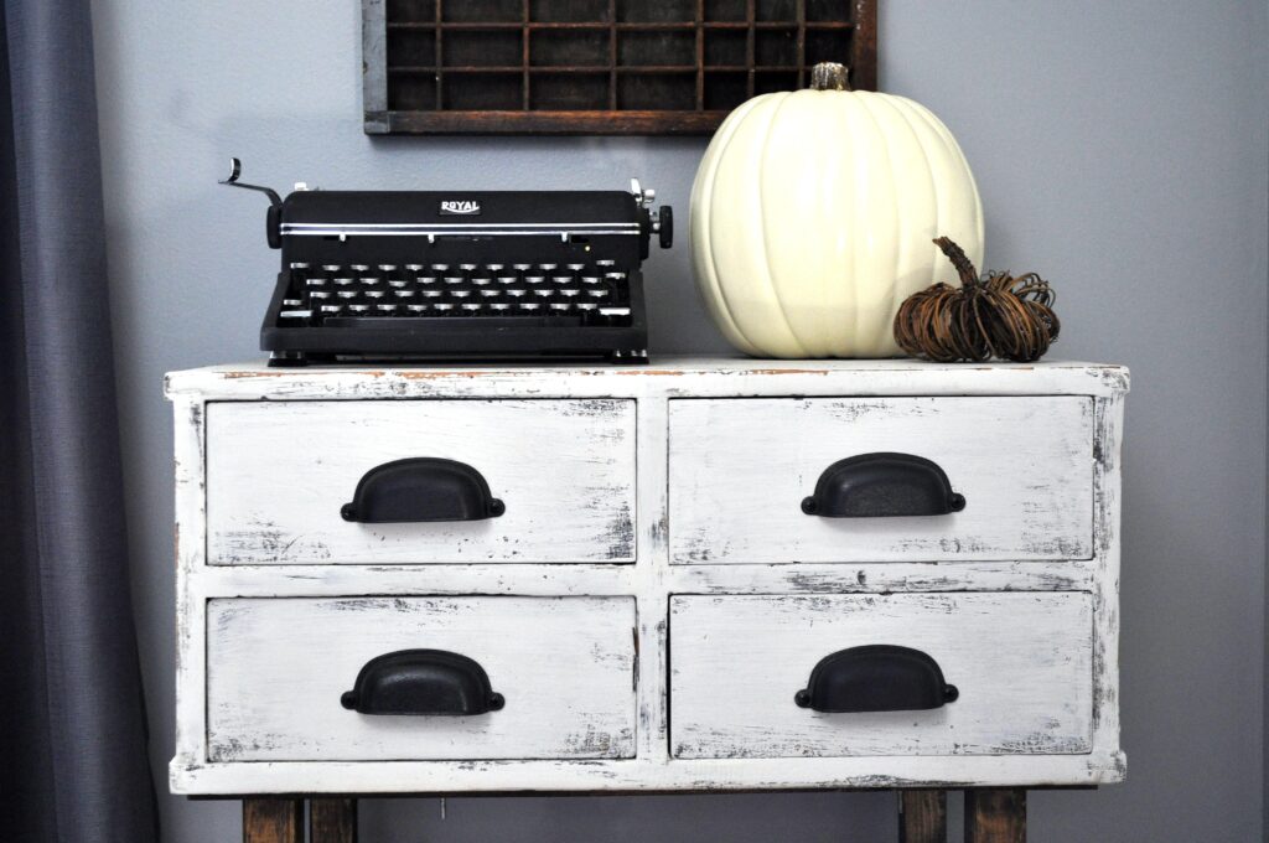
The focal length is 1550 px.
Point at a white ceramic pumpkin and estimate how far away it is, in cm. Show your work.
Location: (827, 217)
Edge pixels: (711, 314), (941, 123)
Apparent size = √((941 - 711)² + (314 - 123)²) = 299 px
True size ≈ 23.2 cm
Depth = focal length · true size / apparent size = 1550 · 23.2 / 299 = 120.3 cm
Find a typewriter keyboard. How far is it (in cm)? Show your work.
Location: (456, 294)
Edge pixels: (283, 301), (628, 291)
Apparent size = √((628 - 283)² + (301 - 291)²) = 345 px
True size ≈ 25.8 cm
Depth = focal length · true size / apparent size = 1550 · 25.8 / 345 = 115.9 cm
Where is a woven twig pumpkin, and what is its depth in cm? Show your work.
Location: (979, 316)
Edge pixels: (895, 317), (1056, 314)
Apparent size = √((1056 - 895)² + (317 - 314)²) = 161 px
True size ≈ 11.8 cm
Depth = focal length · true size / apparent size = 1550 · 11.8 / 161 = 113.6 cm
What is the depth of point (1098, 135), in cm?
144.4
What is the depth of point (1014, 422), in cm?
107.9
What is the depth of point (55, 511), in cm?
130.4
